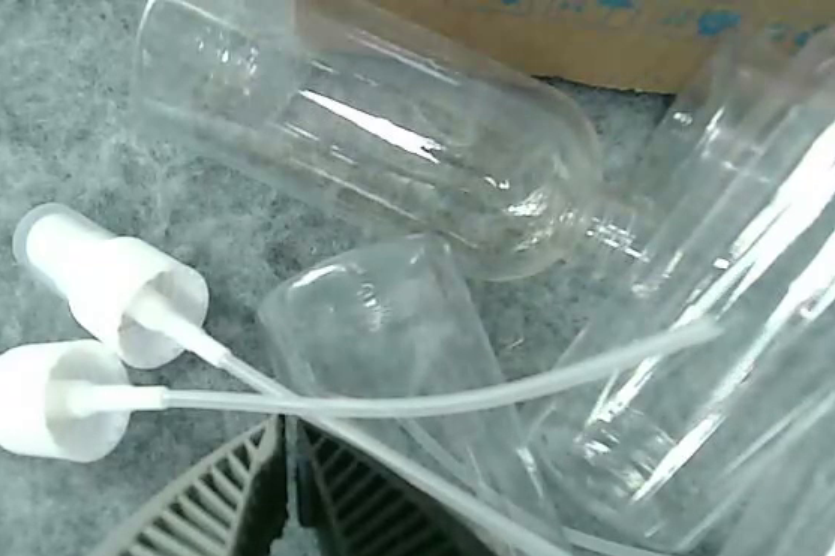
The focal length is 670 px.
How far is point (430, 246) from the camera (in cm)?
16.1
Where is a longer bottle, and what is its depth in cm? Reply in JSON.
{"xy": [474, 156], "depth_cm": 16.3}
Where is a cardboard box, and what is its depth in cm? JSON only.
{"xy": [607, 44], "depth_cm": 16.4}
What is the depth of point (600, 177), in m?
0.170
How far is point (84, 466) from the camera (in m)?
0.163
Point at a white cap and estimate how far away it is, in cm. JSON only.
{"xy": [95, 269], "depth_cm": 14.7}
